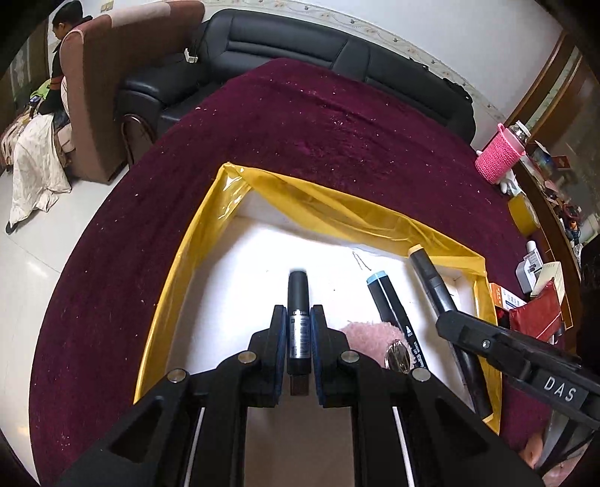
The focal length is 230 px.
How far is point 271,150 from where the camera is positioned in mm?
205

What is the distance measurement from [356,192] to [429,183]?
0.478 feet

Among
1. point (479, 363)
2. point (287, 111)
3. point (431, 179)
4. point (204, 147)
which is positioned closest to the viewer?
point (479, 363)

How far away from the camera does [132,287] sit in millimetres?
109

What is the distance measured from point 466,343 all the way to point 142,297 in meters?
0.192

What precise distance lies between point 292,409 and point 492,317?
0.173 metres

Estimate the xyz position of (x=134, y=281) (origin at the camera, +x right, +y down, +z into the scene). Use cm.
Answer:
(-9.8, 1.7, 11.1)

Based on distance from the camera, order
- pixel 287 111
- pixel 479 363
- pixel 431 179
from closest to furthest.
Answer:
pixel 479 363, pixel 287 111, pixel 431 179

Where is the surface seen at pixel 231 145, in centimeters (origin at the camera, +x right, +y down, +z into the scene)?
(-6.3, -10.0, 19.3)

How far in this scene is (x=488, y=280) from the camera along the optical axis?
0.722 feet

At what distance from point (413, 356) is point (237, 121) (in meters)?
0.264

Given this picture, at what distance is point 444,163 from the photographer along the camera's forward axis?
33.7 cm

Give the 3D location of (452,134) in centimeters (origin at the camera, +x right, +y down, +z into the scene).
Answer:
(42.7, -32.8, 47.7)

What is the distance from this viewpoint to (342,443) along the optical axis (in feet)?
0.323

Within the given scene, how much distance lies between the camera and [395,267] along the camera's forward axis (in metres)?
0.168

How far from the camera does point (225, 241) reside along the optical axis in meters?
0.141

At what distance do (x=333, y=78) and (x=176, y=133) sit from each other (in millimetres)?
405

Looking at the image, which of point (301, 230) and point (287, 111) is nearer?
point (301, 230)

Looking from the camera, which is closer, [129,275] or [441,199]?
[129,275]

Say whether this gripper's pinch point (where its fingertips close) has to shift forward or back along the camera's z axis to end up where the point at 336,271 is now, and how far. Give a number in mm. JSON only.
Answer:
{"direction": "forward", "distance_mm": 25}

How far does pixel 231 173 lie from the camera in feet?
0.397

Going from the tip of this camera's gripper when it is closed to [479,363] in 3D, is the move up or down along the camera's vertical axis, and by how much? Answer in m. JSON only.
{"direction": "down", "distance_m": 0.037}

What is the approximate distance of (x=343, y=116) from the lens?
297 mm

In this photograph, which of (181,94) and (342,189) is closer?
(342,189)

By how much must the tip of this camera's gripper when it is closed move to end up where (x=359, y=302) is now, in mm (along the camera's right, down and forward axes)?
(41, -1, 18)

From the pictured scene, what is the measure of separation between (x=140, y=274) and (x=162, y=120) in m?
1.008

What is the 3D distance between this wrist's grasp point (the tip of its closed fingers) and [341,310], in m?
0.030
